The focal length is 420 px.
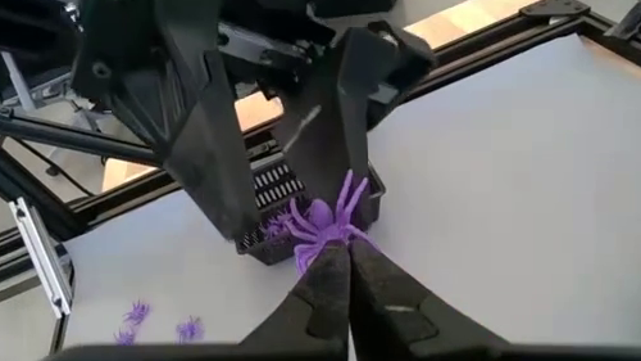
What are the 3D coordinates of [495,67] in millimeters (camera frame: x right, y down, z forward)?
(227, -146, 557)

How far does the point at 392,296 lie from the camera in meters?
0.074

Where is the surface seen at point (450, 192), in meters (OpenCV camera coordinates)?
(0.136, 0.012, 0.445)

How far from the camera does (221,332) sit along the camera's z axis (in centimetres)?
40.5

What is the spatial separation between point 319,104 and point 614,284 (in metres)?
0.309

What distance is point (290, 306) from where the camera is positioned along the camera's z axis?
2.71 inches

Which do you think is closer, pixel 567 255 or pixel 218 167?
pixel 218 167

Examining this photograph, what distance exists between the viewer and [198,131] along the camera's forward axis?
0.133 meters

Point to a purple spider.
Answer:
[326,224]

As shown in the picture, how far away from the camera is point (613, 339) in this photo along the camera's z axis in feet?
1.028

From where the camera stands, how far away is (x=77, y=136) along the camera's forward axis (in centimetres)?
46.1

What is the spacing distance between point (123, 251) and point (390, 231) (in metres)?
0.337

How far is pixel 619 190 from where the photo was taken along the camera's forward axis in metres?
0.394

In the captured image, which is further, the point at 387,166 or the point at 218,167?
the point at 387,166

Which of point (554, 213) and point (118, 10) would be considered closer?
point (118, 10)

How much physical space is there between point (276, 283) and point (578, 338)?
26.5 cm

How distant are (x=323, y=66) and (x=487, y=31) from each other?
1.635 feet

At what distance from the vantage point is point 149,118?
0.149 metres
